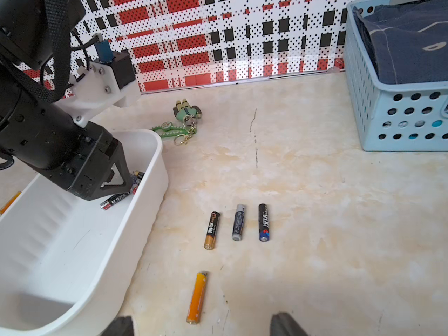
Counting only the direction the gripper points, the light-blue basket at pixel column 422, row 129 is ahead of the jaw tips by 20.1 cm.
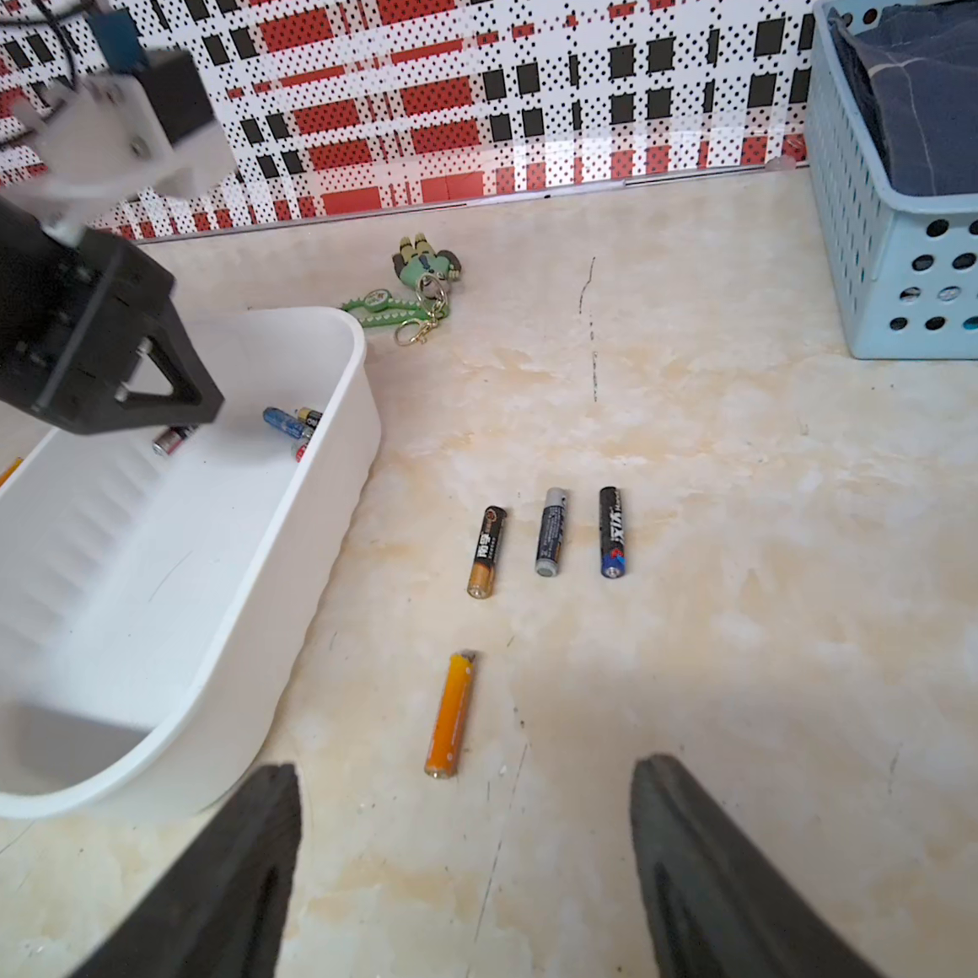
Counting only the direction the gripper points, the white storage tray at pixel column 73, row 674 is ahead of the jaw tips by 14.4 cm.
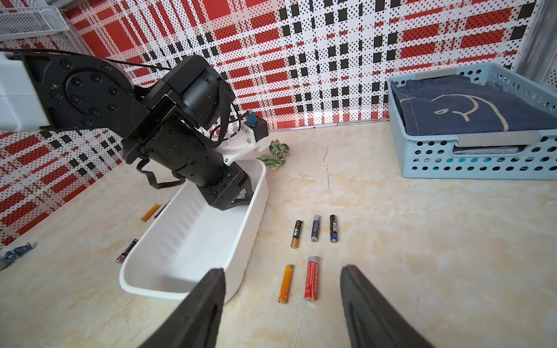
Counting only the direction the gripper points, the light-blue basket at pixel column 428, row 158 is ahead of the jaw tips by 22.6 cm.
